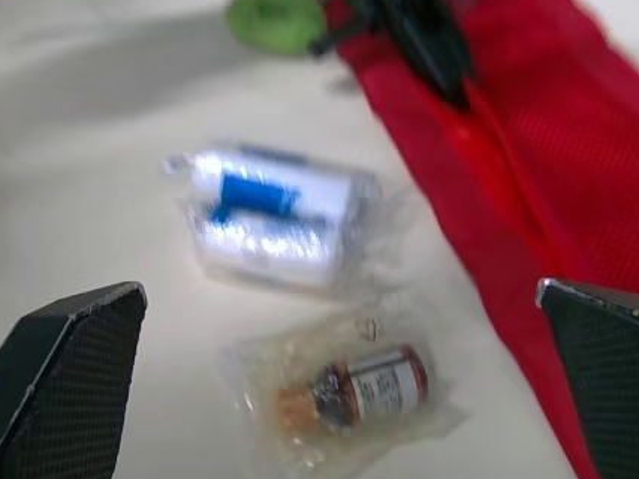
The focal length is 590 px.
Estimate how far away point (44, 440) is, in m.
0.063
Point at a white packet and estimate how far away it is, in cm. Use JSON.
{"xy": [329, 392], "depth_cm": 25.1}
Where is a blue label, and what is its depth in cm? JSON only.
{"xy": [243, 193], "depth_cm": 29.6}
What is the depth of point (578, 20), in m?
0.415
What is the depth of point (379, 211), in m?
0.320
